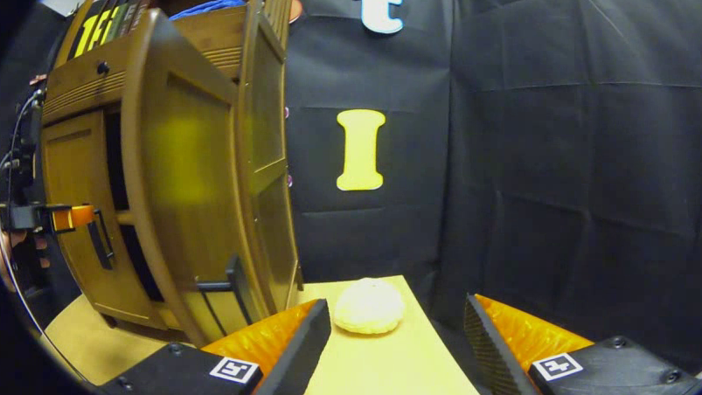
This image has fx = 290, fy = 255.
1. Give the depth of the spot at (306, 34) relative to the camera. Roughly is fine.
860 millimetres
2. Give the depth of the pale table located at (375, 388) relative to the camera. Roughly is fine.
449 millimetres
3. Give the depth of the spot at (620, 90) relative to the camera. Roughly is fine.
378 millimetres
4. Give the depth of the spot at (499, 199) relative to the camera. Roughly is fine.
855 millimetres
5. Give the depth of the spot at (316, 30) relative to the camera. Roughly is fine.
864 millimetres
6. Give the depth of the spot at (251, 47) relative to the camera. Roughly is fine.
363 millimetres
